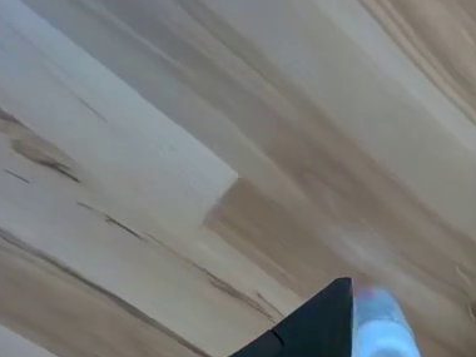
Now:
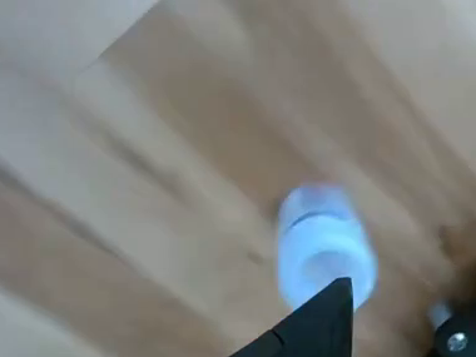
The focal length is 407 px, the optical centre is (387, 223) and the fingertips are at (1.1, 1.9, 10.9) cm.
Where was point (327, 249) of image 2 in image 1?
[382, 347]
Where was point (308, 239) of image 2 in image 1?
[368, 340]
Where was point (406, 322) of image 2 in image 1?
out of view
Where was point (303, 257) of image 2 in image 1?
[366, 354]
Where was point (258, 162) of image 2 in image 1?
[321, 278]
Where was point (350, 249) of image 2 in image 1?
[398, 343]
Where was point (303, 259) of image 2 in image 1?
[367, 356]
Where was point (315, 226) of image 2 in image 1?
[370, 328]
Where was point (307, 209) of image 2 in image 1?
[363, 315]
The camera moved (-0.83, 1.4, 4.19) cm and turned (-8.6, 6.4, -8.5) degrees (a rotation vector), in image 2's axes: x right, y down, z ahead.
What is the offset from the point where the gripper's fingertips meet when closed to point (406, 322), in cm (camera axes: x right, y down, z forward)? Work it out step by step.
Same point in image 1: out of view, so can't triangulate
Depth ≈ 21.8 cm
Right of the camera = (x - centre x) · depth / focal length = (406 - 387) · 21.8 / 407 = 1.0 cm
Down from the camera = (y - centre y) · depth / focal length = (322 - 223) · 21.8 / 407 = 5.3 cm
From the fingertips = (right, down, depth) - fingertips = (1.0, 5.3, 21.8) - (1.1, 1.9, 10.9) = (-0.1, 3.4, 10.9) cm
Is that point where the fingertips would close? no
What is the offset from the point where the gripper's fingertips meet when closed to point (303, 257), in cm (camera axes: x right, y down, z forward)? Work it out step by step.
Same point in image 1: (366, 354)
Lens distortion: small
Corrected for the turn = (366, 354) rotated by (8.6, -6.4, 8.5) degrees = (307, 283)
Parallax in y = 283 - 257 = 26 px
Pixels from centre = 283 - 223 = 60 px
Depth = (focal length · move down - pixels from centre · move ahead) / parallax = (407 · 1.4 - 60 · 4.19) / 26 = (569.8 - 251.4) / 26 = 318.4 / 26 = 12.2 cm
Right of the camera = (x - centre x) · depth / focal length = (303 - 387) · 12.2 / 407 = -2.5 cm
Down from the camera = (y - centre y) · depth / focal length = (257 - 223) · 12.2 / 407 = 1.0 cm
From the fingertips = (right, down, depth) - fingertips = (-2.5, 1.0, 12.2) - (1.1, 1.9, 10.9) = (-3.6, -0.9, 1.3) cm
Is that point where the fingertips would close? no
